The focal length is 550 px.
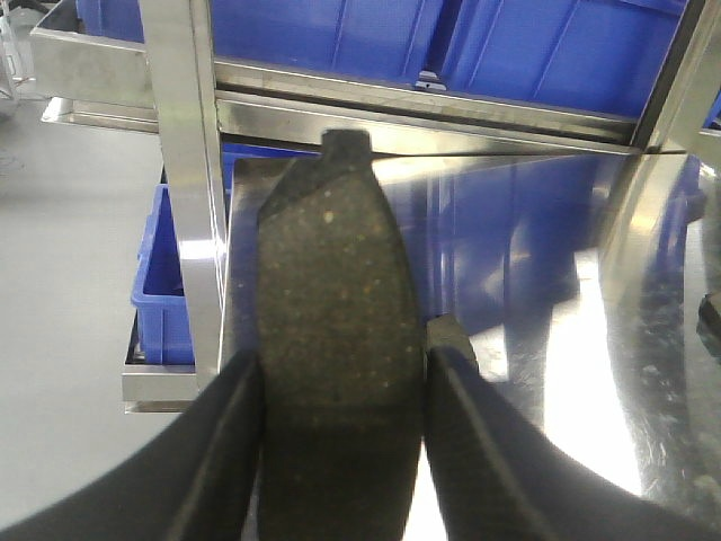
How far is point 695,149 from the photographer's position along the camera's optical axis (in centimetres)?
82.5

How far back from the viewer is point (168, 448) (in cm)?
8.0

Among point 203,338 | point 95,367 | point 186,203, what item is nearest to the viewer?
point 186,203

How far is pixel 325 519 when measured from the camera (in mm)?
113

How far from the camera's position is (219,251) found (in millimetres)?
728

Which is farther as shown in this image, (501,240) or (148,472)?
(501,240)

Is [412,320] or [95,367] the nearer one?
[412,320]

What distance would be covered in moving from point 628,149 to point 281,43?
0.489 meters

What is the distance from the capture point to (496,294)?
1.605 ft

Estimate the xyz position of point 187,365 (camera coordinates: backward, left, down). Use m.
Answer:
(-0.977, 0.276, 0.206)

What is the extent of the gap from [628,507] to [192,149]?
2.065 ft

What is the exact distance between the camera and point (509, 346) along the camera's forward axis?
17.35 inches

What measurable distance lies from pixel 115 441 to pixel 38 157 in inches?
57.19

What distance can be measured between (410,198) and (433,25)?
0.936 feet

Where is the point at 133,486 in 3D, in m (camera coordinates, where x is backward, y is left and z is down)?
(-0.069, 0.026, 0.030)

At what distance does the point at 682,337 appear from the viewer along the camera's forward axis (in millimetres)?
460

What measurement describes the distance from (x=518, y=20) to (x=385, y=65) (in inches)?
7.06

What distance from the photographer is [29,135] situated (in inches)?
93.30

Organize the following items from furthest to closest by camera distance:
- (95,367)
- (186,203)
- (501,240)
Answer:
(95,367), (186,203), (501,240)

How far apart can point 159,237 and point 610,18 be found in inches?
31.49

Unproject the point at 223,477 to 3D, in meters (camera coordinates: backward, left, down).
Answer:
(-0.081, 0.017, 0.033)

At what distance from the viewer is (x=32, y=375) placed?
1389 mm

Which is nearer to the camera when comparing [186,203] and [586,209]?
[586,209]
